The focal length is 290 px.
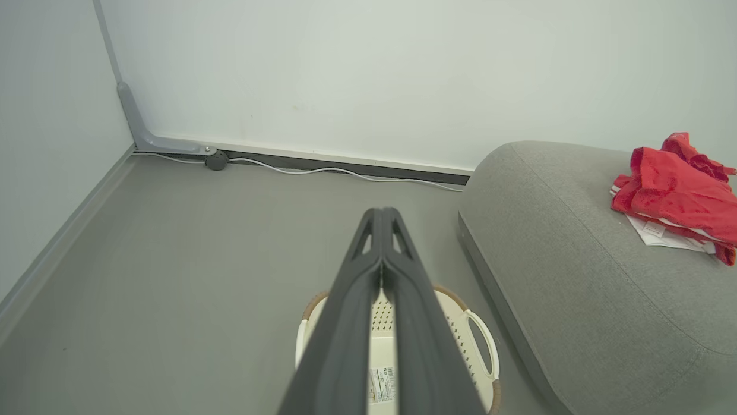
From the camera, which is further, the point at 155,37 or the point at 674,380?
the point at 155,37

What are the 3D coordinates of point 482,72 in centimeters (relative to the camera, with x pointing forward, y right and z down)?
(76.7, 31.0, -36.7)

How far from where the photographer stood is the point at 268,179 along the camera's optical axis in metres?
0.873

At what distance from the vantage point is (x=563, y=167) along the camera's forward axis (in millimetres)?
563

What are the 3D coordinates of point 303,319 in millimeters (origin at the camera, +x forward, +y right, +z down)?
(435, -95, 166)

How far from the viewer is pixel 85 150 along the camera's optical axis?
0.591m

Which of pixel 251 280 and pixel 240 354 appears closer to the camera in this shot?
pixel 240 354

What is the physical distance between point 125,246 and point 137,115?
34.5 centimetres

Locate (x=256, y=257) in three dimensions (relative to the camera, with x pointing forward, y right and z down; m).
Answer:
(0.675, -0.258, 0.114)

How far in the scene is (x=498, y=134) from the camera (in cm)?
91.9

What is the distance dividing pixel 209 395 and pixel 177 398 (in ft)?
0.159

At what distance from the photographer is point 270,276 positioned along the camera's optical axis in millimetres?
649

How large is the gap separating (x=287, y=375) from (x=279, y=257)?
0.844 ft

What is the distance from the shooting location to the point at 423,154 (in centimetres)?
95.2

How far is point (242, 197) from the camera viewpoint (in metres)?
0.799

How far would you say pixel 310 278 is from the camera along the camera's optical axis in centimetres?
66.4

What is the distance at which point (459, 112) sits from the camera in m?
0.850

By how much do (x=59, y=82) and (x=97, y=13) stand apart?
0.603ft

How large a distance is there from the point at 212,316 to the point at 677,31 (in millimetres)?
1330

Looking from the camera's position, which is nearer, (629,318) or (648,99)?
(629,318)

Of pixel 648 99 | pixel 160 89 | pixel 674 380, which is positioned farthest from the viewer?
pixel 648 99

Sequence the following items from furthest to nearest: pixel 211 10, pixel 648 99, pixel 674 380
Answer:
1. pixel 648 99
2. pixel 211 10
3. pixel 674 380

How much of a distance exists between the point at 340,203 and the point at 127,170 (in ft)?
1.921
